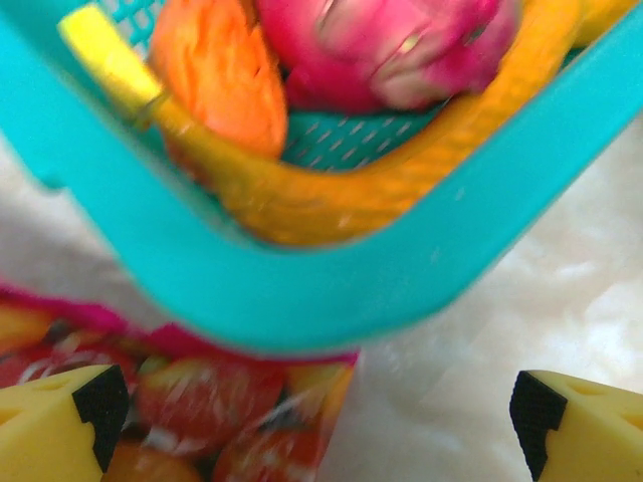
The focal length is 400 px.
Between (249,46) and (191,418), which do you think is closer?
(191,418)

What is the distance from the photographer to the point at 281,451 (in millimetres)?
108

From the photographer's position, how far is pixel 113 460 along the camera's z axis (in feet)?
0.317

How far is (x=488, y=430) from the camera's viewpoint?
0.435ft

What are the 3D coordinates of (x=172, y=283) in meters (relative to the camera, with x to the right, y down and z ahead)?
(-0.020, 0.005, 0.055)

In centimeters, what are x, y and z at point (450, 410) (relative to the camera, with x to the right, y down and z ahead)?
(4.7, 5.8, 13.7)

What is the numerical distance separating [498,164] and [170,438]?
100mm

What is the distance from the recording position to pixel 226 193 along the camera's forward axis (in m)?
0.138

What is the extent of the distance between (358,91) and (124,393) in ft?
0.443

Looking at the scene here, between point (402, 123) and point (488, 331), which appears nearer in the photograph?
point (488, 331)

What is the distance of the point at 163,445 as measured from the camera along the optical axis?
101 millimetres

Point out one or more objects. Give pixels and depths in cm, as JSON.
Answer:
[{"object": "bag", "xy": [241, 412], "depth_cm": 11.0}, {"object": "basket", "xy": [301, 291], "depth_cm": 5.2}]

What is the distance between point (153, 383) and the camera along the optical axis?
0.365ft

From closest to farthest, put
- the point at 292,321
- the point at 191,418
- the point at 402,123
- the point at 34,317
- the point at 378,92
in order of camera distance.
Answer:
the point at 292,321 → the point at 191,418 → the point at 34,317 → the point at 378,92 → the point at 402,123

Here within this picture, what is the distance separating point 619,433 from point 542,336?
0.090 meters

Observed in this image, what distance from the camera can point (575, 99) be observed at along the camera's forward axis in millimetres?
62

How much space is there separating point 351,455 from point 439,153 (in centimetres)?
11.2

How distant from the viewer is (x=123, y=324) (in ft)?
0.409
